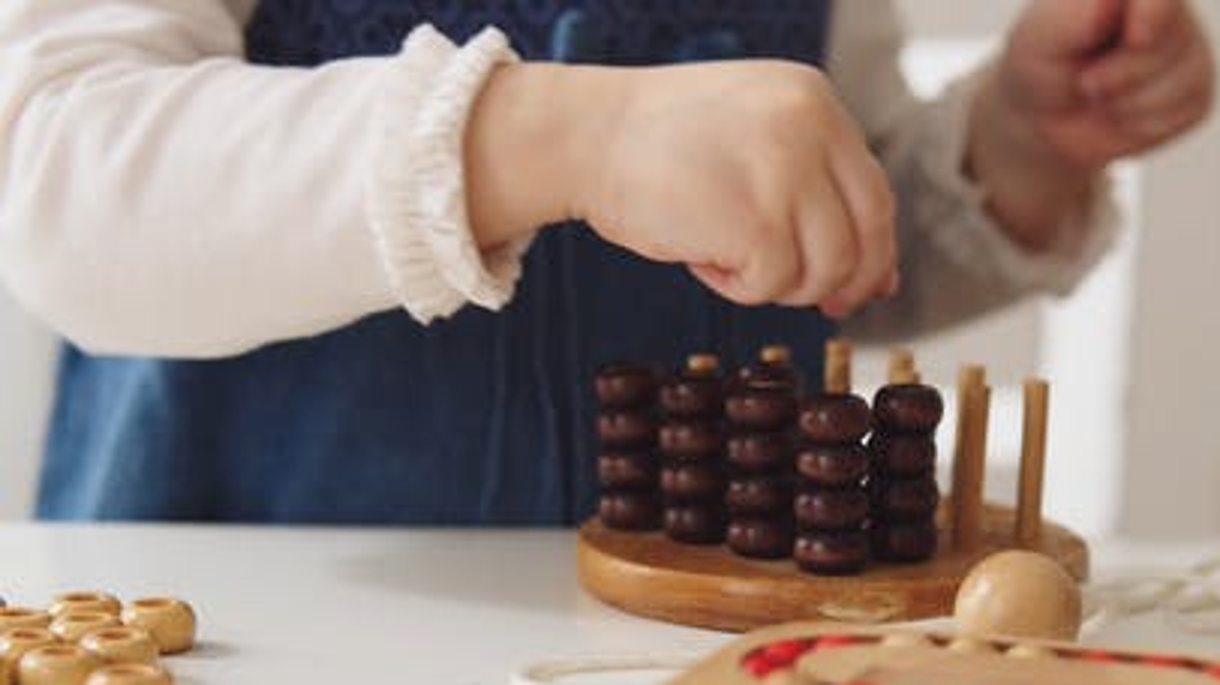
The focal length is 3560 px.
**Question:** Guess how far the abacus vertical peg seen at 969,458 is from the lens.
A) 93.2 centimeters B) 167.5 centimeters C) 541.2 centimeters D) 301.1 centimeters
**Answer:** A

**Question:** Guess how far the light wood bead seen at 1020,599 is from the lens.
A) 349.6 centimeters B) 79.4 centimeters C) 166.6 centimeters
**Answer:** B

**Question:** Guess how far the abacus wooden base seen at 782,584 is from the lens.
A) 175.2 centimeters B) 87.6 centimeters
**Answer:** B

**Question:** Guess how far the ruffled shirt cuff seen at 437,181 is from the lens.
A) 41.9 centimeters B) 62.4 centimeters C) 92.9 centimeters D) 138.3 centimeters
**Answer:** C

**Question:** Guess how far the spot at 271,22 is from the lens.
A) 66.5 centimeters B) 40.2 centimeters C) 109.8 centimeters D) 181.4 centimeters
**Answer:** C

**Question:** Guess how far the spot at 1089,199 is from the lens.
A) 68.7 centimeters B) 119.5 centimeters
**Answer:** B

